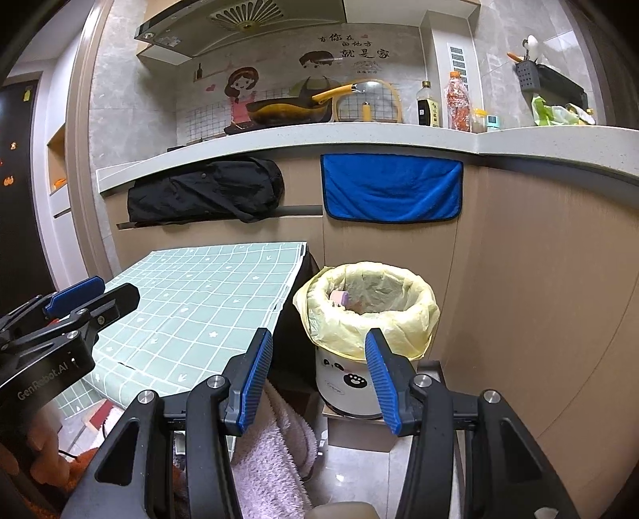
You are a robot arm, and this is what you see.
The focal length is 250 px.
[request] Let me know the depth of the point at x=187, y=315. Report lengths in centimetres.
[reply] 40.4 centimetres.
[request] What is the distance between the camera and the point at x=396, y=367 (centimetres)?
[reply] 8.7 centimetres.
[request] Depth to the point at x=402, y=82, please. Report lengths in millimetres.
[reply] 842 millimetres.
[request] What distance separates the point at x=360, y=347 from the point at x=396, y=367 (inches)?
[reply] 11.8 inches.
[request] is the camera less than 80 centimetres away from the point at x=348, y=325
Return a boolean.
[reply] True
